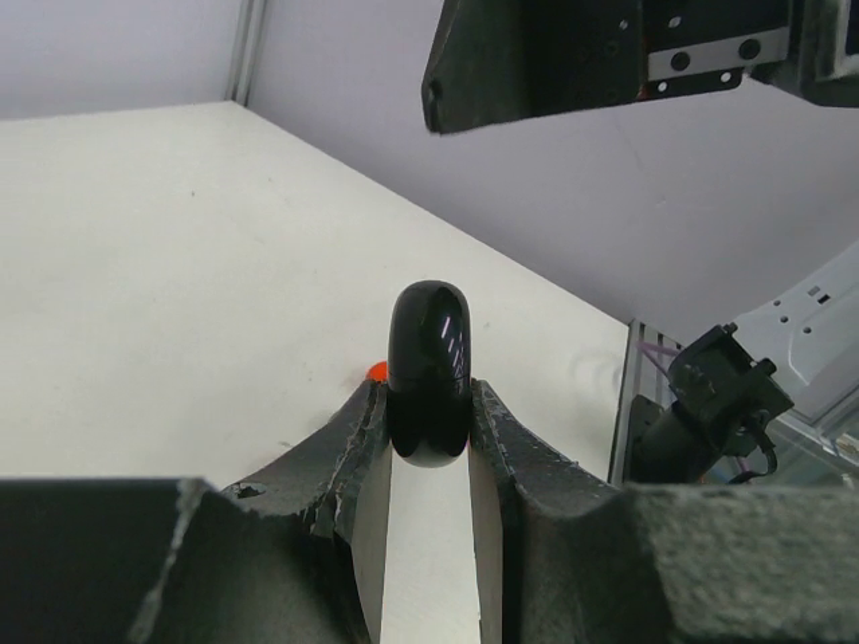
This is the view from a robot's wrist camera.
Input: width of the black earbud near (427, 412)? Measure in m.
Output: Approximately 0.019 meters.
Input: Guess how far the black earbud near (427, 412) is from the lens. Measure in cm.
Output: Maybe 12.1 centimeters.
